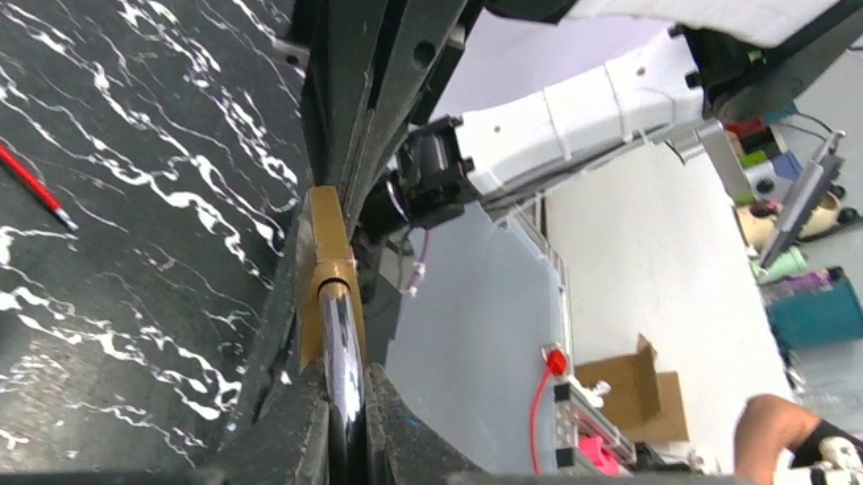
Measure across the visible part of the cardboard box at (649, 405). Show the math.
Actual size ~ 37.5 cm
Opposite edges: (613, 357), (675, 441)
Size in pixels = sqrt((675 - 613)**2 + (441 - 357)**2) = 104 px
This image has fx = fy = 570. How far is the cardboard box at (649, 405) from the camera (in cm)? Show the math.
Depth = focal length * actual size / size in pixels = 570 * 37.5 / 104 = 205.5 cm
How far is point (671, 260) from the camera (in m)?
2.575
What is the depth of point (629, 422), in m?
2.081
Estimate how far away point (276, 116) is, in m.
0.581
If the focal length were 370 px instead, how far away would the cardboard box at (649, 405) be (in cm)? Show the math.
Depth = focal length * actual size / size in pixels = 370 * 37.5 / 104 = 133.4 cm
